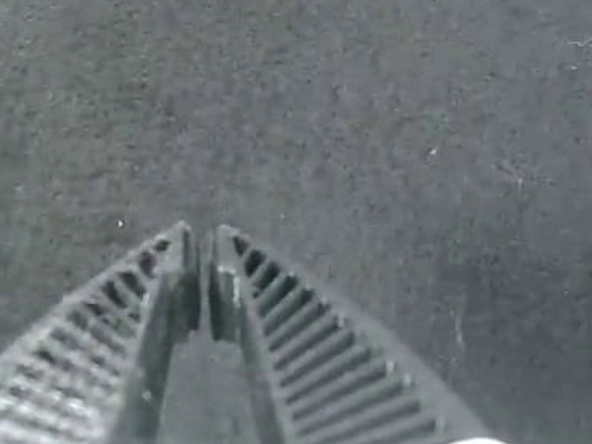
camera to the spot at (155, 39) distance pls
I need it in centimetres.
23.9 cm
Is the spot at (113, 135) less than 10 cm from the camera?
nope
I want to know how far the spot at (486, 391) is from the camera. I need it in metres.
0.188 m
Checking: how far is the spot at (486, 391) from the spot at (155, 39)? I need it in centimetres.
14.9 cm
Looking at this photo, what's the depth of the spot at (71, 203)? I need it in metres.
0.221 m
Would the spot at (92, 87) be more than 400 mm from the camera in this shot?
nope
